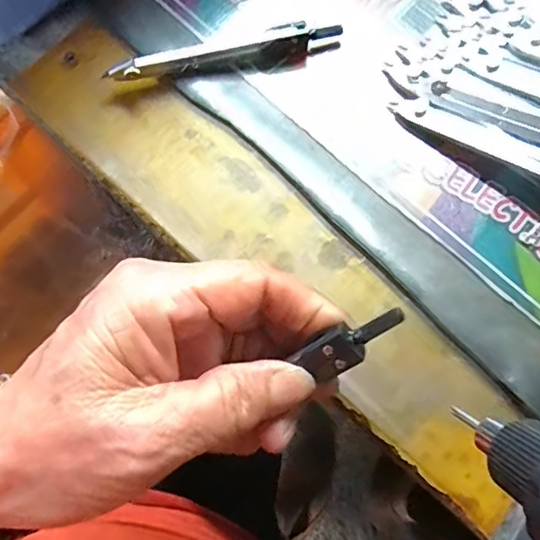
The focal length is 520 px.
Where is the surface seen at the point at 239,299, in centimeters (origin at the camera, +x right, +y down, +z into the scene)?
(-0.9, 0.9, 16.3)

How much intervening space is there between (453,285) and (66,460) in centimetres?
16.1

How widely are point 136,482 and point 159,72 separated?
184 millimetres

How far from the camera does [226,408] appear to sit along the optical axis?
0.156 meters

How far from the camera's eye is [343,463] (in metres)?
0.820

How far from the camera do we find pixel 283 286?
16.8 centimetres

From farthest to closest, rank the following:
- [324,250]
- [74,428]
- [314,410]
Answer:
[314,410] > [324,250] > [74,428]

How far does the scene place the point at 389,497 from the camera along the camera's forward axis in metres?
0.723

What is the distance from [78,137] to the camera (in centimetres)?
24.5

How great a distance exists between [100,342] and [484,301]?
0.154 m

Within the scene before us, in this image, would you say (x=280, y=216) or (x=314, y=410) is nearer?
(x=280, y=216)

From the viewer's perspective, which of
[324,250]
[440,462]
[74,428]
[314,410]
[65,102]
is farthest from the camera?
[314,410]

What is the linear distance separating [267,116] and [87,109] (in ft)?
0.284

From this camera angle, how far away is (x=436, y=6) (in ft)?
0.860

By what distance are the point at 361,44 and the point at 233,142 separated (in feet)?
0.275

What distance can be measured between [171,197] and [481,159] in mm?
141

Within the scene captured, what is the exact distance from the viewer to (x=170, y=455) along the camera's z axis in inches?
5.79

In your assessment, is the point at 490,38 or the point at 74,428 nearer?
the point at 74,428

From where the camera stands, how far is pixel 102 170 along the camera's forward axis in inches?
9.49

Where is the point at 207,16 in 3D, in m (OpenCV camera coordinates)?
(-0.032, -0.131, 0.267)

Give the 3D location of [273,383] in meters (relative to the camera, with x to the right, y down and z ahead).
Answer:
(0.001, 0.037, 0.167)

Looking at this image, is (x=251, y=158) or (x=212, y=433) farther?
(x=251, y=158)

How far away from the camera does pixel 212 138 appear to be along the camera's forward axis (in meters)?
0.243
